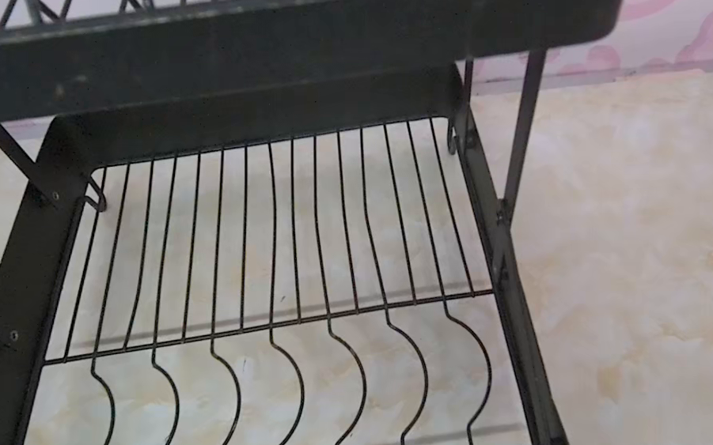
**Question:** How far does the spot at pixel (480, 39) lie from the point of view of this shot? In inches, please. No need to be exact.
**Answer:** about 5 inches

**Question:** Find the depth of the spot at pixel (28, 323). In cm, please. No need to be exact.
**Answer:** about 32 centimeters

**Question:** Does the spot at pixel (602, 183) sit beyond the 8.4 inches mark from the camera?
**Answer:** yes

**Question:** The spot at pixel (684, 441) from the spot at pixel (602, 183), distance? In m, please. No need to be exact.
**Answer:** about 0.18 meters

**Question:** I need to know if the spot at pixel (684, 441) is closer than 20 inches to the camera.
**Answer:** yes

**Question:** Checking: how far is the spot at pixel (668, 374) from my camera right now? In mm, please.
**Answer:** about 296 millimeters

